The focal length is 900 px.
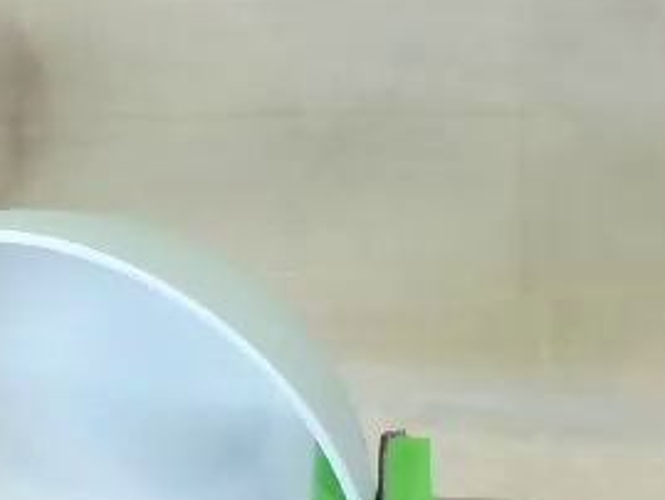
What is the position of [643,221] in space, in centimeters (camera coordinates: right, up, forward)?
(13.4, 1.2, 37.1)

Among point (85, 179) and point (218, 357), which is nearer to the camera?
point (218, 357)

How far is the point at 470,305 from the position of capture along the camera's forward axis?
15.54 inches

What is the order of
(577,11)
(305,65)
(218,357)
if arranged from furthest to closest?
(305,65)
(577,11)
(218,357)

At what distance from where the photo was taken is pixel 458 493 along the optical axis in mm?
430

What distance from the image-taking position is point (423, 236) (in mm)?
398

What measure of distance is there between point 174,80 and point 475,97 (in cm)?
14.5

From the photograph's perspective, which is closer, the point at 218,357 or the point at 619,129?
the point at 218,357

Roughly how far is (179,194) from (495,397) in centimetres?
17.8

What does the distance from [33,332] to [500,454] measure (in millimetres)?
302

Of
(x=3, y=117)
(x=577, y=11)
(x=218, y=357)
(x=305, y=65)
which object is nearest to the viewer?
(x=218, y=357)

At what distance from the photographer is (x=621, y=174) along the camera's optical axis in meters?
0.372

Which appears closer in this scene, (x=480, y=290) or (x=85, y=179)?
(x=480, y=290)

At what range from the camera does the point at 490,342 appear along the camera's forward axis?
15.48 inches

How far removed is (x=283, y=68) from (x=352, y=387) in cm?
15.0

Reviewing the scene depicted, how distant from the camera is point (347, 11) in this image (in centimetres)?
39.2

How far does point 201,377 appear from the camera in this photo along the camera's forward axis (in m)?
0.160

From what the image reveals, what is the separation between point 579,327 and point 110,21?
10.46 inches

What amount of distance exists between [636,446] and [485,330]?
0.307 ft

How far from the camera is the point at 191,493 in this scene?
0.173 metres

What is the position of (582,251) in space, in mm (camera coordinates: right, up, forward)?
(108, -1, 380)

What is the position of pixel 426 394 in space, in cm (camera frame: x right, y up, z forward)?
(4.3, -6.7, 40.9)

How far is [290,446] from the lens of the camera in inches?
6.23
